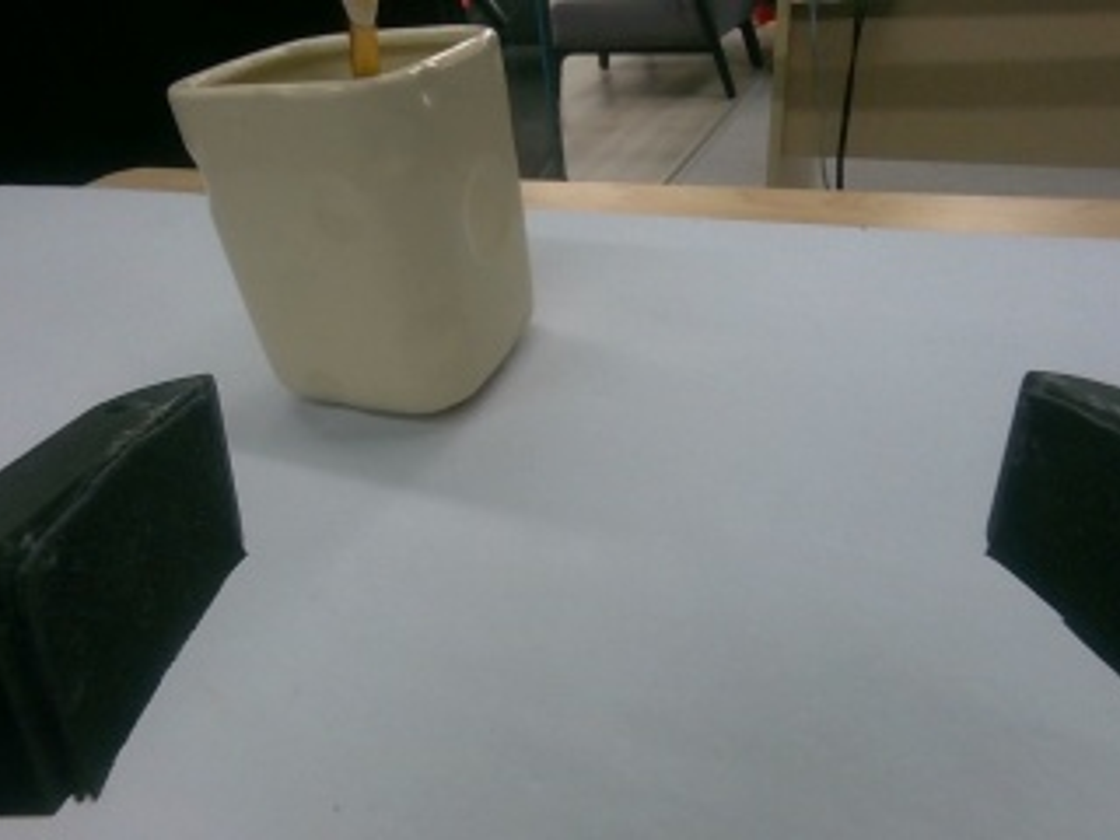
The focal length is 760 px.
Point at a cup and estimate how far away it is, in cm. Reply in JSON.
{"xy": [369, 215], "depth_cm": 21.0}
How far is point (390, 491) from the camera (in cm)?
23.0
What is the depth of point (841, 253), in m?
0.326
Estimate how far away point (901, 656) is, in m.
0.164
